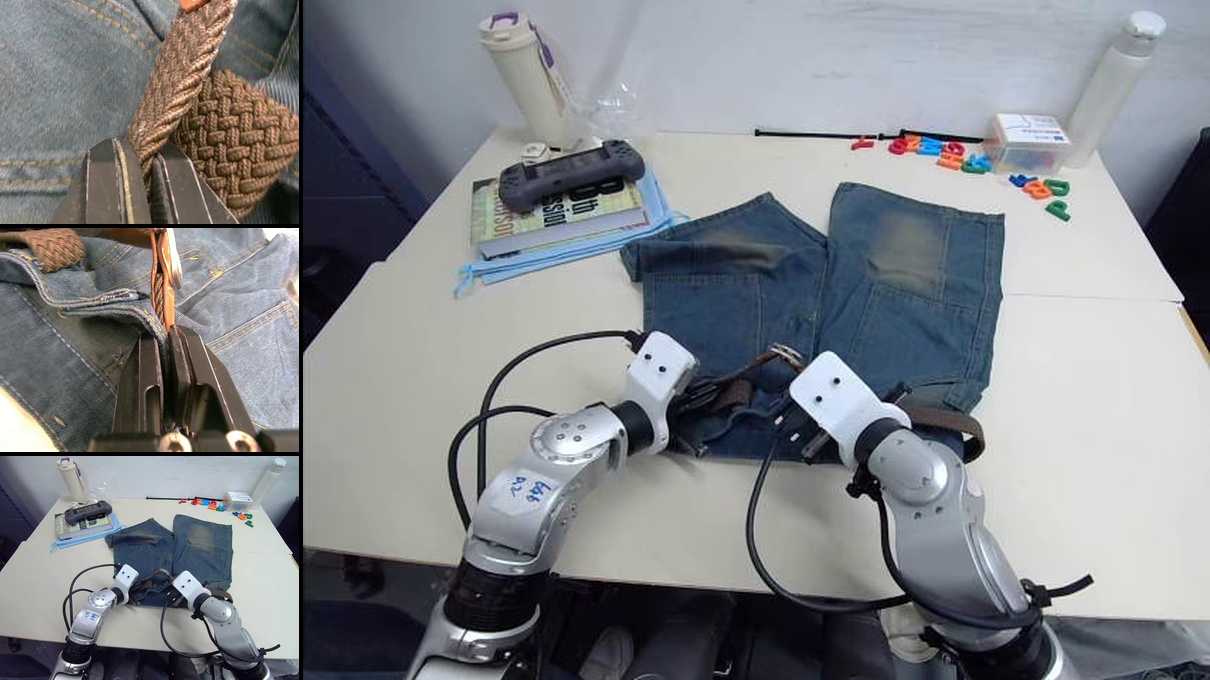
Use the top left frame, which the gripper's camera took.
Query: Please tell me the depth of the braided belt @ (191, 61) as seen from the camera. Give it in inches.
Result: 3.3 inches
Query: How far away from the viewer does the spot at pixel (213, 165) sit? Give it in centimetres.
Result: 8.5 centimetres
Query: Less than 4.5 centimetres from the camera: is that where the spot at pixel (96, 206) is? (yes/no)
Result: No
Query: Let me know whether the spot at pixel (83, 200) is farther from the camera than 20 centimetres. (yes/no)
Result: No
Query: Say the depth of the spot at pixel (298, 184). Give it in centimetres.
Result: 8.9 centimetres
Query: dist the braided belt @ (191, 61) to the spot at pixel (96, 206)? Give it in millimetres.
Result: 42 millimetres
